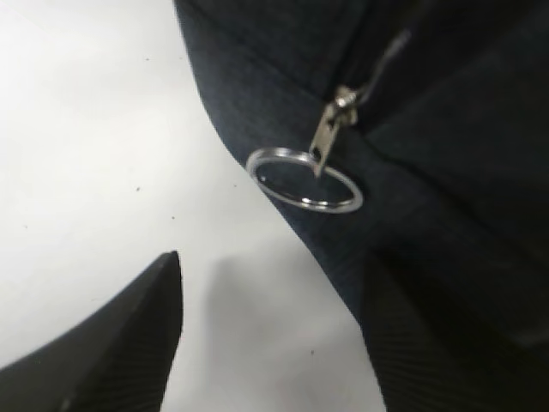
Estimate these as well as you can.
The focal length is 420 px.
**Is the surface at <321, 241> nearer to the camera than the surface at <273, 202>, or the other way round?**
surface at <321, 241>

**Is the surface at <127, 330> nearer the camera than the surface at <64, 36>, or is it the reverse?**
surface at <127, 330>

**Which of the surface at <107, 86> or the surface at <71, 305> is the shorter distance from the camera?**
surface at <71, 305>

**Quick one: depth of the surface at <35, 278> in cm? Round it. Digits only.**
16

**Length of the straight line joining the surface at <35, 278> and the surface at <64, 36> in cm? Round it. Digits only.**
12

